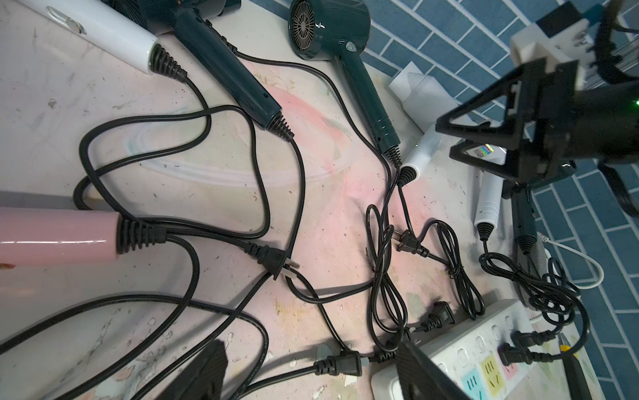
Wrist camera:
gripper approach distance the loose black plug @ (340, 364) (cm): 5.8
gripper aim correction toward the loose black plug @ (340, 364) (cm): 2.5 to the right, then 11.0 down
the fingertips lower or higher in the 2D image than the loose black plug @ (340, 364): higher
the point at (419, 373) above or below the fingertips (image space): below
